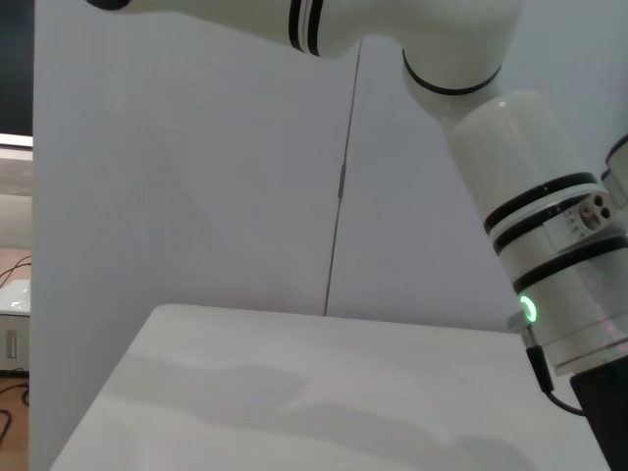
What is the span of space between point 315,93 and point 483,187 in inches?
15.97

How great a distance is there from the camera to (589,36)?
2.414 feet

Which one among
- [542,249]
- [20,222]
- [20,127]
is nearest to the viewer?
[542,249]

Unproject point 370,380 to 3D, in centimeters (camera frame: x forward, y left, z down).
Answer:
(61.2, -5.1, 14.7)

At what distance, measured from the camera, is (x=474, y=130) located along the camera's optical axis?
358 mm

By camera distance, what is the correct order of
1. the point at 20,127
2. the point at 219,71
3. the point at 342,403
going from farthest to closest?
1. the point at 20,127
2. the point at 219,71
3. the point at 342,403

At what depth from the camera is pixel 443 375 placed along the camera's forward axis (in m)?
0.645

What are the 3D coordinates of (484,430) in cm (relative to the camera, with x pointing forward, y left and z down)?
(54.2, -14.8, 17.4)

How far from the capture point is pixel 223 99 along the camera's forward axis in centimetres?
71.1

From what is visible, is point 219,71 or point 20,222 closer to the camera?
point 219,71

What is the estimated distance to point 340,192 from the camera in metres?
0.750

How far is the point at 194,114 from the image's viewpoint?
2.335ft

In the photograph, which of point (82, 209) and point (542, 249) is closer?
point (542, 249)

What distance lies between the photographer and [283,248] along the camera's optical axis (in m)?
0.760

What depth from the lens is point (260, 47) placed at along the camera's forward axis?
27.57 inches

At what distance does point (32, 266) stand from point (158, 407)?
1.110ft

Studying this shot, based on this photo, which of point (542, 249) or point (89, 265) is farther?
point (89, 265)

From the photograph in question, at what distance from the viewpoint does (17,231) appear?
3020 mm

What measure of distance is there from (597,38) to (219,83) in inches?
18.30

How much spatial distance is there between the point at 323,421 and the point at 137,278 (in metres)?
0.347

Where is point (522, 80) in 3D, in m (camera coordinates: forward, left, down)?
(0.741, -0.249, -0.194)

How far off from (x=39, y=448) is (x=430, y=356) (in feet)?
1.732

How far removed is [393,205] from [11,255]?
2498 millimetres
